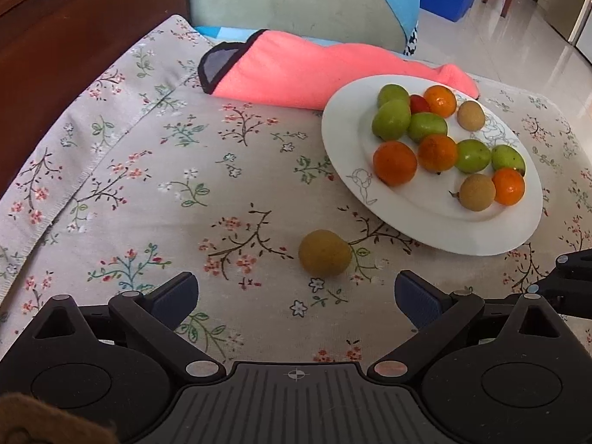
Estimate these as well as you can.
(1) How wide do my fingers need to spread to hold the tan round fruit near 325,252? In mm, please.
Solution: Approximately 30 millimetres.
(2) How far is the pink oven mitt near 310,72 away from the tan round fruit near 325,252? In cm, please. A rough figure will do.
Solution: Approximately 18 centimetres.
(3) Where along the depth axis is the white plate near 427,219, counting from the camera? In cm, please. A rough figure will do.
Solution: Approximately 20 centimetres.
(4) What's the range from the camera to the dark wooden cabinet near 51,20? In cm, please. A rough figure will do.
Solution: Approximately 17 centimetres.
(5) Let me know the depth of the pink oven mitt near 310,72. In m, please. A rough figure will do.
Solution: Approximately 0.29 metres.
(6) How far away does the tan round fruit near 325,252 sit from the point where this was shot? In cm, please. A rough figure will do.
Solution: Approximately 18 centimetres.
